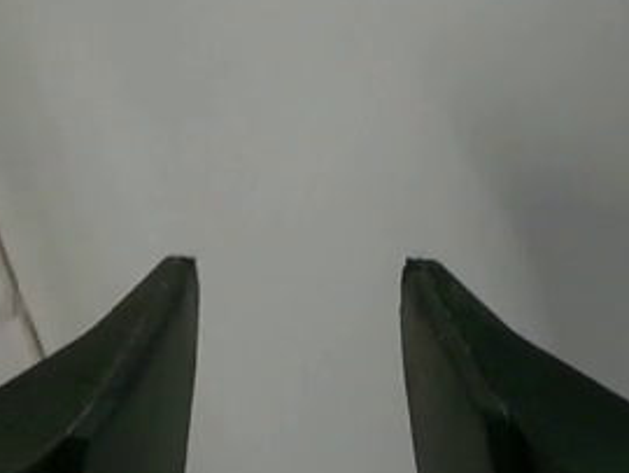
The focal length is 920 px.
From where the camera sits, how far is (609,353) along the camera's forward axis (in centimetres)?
23.7

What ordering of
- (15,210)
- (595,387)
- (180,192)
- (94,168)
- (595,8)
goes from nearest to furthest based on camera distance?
(595,387), (595,8), (180,192), (94,168), (15,210)

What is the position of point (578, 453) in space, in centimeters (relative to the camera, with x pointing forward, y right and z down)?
(7.5, 2.1, 1.7)

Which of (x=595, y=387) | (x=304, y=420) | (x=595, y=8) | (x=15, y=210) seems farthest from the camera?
(x=15, y=210)

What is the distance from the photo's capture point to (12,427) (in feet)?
0.275

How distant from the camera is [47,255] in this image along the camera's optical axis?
1.358ft

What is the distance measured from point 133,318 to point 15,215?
336mm

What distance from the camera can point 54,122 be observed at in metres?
0.401

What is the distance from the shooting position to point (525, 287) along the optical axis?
25.1cm

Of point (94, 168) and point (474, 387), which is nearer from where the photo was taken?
point (474, 387)

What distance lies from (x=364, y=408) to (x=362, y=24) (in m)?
0.120

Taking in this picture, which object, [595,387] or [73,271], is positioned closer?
[595,387]

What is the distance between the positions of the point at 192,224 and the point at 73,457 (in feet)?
0.884

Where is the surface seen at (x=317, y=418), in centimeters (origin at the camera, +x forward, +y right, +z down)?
(30.9, 0.1, 5.9)

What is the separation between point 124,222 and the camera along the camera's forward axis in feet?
1.222

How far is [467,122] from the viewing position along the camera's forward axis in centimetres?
25.8

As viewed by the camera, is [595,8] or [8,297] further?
[8,297]

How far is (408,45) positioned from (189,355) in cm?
15.5

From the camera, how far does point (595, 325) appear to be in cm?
23.9

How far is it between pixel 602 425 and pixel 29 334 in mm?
378

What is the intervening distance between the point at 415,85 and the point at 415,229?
0.043 metres

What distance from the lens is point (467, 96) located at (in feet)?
0.842

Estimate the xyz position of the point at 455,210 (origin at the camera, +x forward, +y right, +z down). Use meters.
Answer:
(0.264, 0.040, -0.008)
